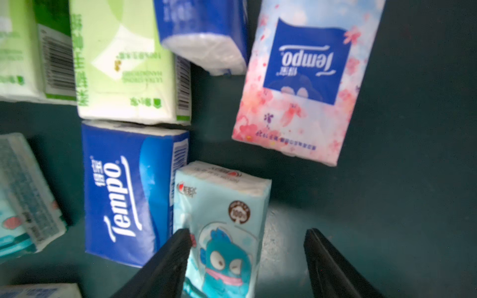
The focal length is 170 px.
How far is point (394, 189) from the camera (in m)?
0.111
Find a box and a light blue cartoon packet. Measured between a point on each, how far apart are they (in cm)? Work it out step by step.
Box: at (135, 156), depth ~ 8.6 cm
Light blue cartoon packet: at (221, 198), depth ~ 8.3 cm
Offset across the image ~ 4.9 cm
Depth offset = 8.6 - 8.3 = 0.3 cm
Straight-line distance = sqrt(offset across the image**2 + depth offset**2) = sqrt(4.9**2 + 0.3**2) = 4.9 cm
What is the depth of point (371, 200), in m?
0.113
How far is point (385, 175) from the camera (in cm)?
11.0
